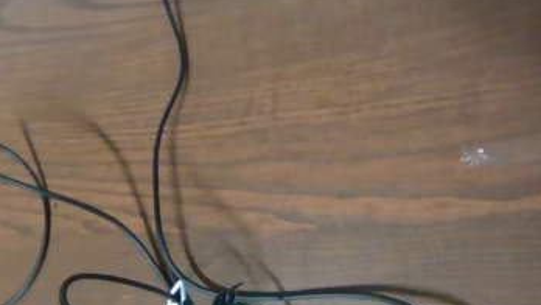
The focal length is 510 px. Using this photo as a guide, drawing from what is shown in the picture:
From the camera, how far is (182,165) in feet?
1.36

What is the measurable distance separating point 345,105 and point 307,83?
35mm

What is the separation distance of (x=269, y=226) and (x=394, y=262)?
90 millimetres

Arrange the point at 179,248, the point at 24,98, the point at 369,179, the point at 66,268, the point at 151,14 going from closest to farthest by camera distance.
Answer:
1. the point at 369,179
2. the point at 179,248
3. the point at 66,268
4. the point at 151,14
5. the point at 24,98

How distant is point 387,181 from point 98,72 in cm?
28.0

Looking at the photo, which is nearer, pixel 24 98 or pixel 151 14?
pixel 151 14

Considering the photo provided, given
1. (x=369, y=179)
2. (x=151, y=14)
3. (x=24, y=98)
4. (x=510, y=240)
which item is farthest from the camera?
(x=24, y=98)

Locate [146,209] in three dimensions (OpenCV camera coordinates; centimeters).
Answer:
(-10.5, 4.8, 41.8)

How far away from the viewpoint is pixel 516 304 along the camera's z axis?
0.33 m

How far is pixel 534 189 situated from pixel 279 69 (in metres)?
0.19

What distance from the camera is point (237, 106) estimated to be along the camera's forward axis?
0.41 m

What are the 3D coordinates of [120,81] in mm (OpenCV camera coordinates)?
(-139, -66, 454)

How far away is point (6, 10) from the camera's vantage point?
52.6 cm

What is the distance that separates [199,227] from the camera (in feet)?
1.31

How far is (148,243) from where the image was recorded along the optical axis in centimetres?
41.0

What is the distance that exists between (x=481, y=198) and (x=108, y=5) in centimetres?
36.5

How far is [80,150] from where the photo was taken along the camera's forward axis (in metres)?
0.45

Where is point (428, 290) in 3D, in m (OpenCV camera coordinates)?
(0.100, 0.089, 0.341)

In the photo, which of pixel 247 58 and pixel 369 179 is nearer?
pixel 369 179

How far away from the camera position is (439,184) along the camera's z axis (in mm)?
353

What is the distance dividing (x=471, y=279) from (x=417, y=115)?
11.2cm

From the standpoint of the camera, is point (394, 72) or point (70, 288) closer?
point (394, 72)

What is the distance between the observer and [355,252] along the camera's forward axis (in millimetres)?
359
